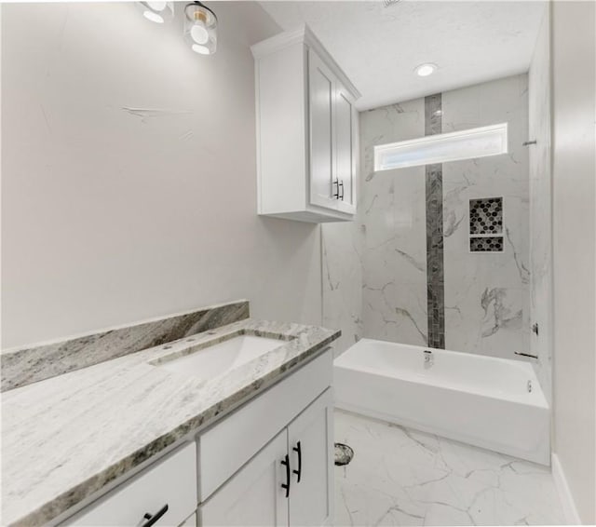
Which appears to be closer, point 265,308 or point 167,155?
point 167,155

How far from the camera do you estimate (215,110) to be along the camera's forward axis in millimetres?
1459

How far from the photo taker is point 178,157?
1.28 metres

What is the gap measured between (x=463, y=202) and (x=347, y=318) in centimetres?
147

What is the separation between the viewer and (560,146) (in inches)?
60.8

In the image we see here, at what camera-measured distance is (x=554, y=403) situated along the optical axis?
1.72 meters

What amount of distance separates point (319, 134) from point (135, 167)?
0.97 meters

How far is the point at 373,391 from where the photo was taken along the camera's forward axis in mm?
2297

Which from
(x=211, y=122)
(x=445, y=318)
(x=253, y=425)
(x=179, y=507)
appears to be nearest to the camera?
(x=179, y=507)

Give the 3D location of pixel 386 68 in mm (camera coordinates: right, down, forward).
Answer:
(681, -1493, 2322)

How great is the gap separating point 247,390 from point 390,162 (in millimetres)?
2816

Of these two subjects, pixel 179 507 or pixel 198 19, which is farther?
pixel 198 19

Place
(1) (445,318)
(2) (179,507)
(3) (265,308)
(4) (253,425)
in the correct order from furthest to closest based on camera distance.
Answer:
(1) (445,318)
(3) (265,308)
(4) (253,425)
(2) (179,507)

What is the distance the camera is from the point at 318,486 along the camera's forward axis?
1197mm

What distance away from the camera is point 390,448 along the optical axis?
198 cm

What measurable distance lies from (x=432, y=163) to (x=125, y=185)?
2.63m

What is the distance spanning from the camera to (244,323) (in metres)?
1.50

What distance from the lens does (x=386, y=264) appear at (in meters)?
3.07

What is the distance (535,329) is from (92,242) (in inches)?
105

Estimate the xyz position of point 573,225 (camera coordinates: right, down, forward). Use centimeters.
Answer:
(121, -17, 133)

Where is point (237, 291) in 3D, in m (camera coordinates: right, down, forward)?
(-0.31, 0.15, 1.59)

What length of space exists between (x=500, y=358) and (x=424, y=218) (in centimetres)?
137

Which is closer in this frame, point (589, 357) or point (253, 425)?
point (253, 425)
